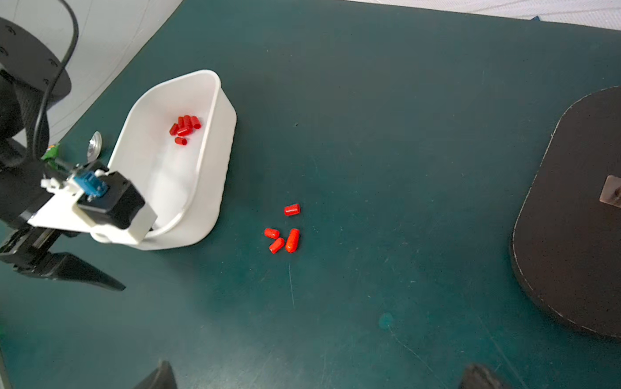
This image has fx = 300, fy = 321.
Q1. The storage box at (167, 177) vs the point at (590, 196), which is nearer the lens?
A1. The point at (590, 196)

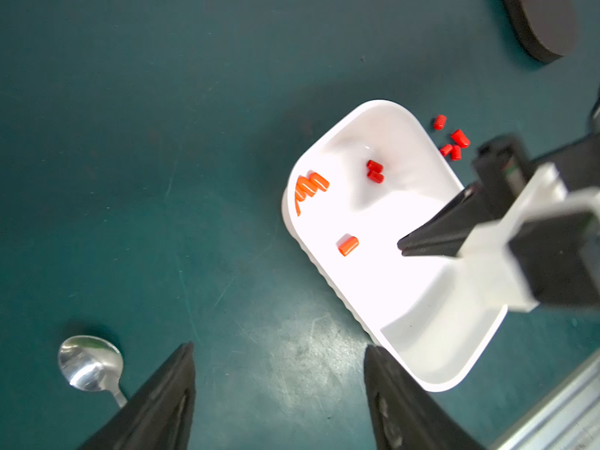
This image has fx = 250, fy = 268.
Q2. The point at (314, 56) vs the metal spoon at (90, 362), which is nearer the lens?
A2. The metal spoon at (90, 362)

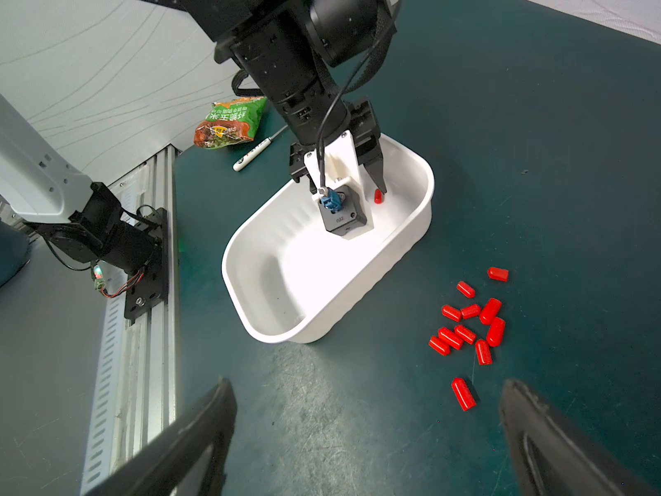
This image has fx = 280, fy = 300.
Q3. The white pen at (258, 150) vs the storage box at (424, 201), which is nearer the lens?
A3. The storage box

